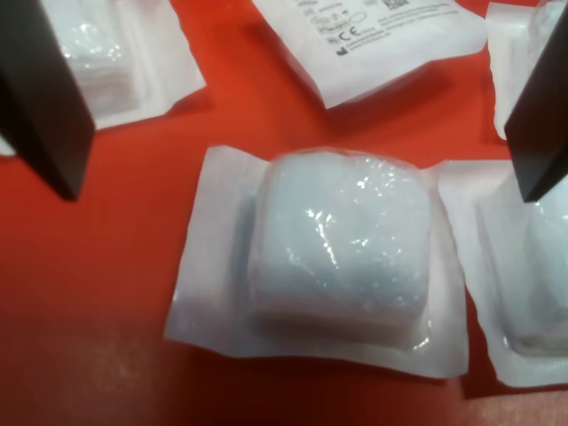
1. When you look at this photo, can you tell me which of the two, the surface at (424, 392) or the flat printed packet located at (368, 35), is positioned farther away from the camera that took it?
The flat printed packet located at (368, 35)
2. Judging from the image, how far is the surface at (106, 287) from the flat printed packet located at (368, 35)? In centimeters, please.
~12.1 cm
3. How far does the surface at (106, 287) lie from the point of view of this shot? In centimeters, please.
~17.1 cm
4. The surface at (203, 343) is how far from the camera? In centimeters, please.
~15.5 cm
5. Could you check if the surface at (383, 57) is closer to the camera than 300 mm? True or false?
True
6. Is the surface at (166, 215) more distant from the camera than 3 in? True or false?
True
